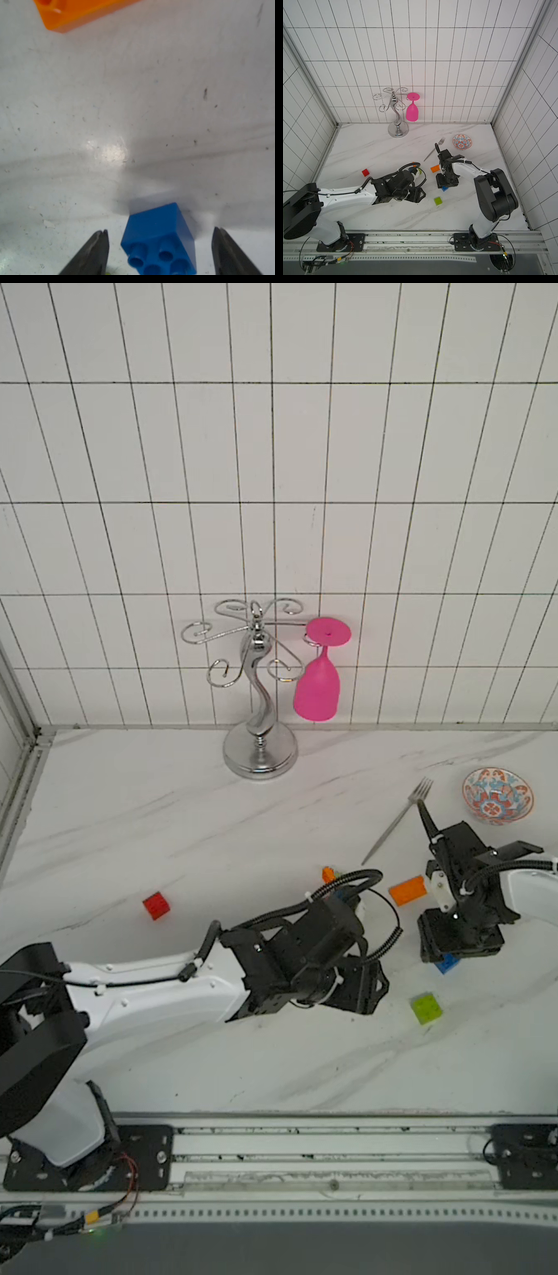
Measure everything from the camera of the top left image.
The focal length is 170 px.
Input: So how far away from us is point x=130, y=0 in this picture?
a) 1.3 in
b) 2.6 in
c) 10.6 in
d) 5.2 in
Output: b
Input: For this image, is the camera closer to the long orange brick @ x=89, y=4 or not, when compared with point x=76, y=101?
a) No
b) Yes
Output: b
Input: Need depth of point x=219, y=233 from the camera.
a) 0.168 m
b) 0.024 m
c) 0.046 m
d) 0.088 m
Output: d
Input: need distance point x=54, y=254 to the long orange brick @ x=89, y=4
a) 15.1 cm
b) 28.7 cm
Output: a
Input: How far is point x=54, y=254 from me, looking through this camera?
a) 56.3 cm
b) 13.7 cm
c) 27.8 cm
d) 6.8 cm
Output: b
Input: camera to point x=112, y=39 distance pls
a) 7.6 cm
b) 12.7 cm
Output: a
